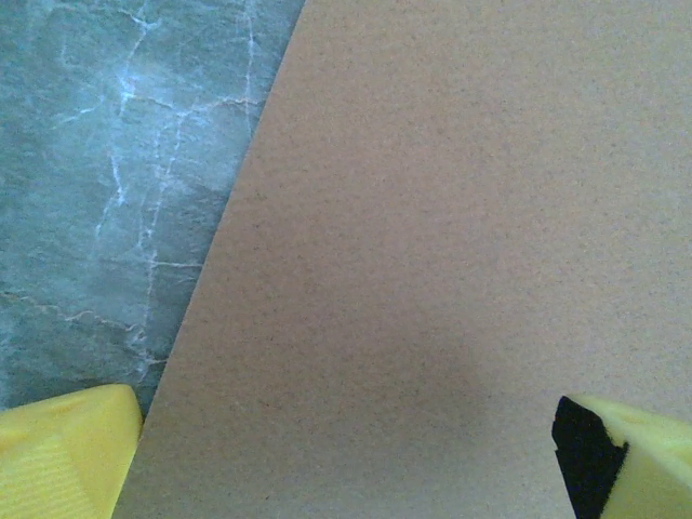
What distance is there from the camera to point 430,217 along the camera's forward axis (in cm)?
10.7

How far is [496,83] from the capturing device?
0.363 ft

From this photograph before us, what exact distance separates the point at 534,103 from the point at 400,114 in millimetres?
40

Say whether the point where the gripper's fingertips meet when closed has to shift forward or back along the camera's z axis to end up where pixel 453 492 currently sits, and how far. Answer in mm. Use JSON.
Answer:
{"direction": "forward", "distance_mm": 20}

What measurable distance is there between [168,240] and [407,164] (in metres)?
0.059

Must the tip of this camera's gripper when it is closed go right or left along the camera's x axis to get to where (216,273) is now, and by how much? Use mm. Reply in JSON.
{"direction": "left", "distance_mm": 29}

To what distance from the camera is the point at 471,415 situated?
0.374 ft

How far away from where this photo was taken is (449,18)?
106mm

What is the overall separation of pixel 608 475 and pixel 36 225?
0.388ft

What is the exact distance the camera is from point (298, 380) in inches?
4.01

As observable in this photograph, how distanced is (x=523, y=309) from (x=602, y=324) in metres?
0.029

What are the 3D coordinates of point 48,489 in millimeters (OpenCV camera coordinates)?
(-46, 36, 67)

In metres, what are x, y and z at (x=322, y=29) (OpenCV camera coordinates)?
(-0.004, -0.054, 0.098)

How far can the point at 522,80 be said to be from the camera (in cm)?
11.3

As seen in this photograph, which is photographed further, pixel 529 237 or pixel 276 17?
pixel 529 237

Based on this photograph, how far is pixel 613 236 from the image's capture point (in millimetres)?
125

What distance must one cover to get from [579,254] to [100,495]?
5.13 inches

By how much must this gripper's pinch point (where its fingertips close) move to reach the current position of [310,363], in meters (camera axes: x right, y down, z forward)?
(-0.008, -0.010, 0.009)

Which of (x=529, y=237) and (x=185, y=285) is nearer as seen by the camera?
(x=185, y=285)

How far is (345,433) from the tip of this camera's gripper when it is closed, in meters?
0.014

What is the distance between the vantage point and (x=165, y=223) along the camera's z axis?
0.301 feet

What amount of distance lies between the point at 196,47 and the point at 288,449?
0.310 feet

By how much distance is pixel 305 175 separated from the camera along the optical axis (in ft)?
0.326

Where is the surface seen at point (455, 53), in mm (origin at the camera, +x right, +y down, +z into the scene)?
(29, -52, 107)

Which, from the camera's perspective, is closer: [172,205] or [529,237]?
[172,205]
